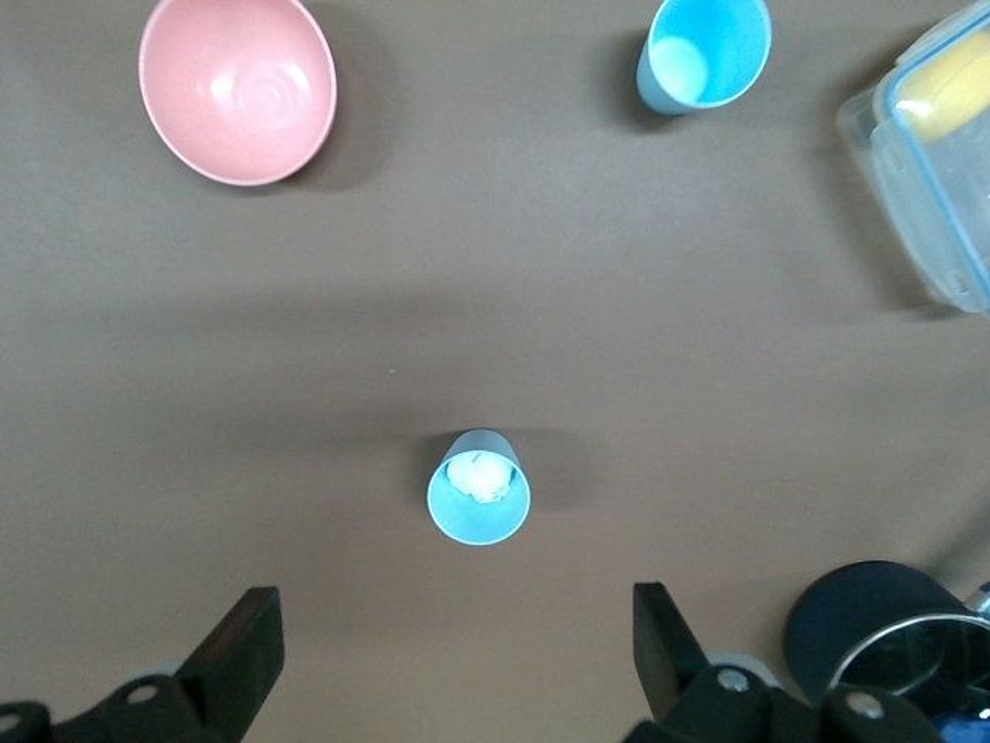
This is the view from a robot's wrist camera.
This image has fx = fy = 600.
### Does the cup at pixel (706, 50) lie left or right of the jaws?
Right.

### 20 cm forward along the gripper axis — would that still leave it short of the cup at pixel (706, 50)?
Yes.

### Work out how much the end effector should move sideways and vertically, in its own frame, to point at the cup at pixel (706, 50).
16.7 cm to the right, 26.5 cm up.

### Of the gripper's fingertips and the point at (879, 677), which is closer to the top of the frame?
The gripper's fingertips.

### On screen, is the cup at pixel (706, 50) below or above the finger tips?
Above.

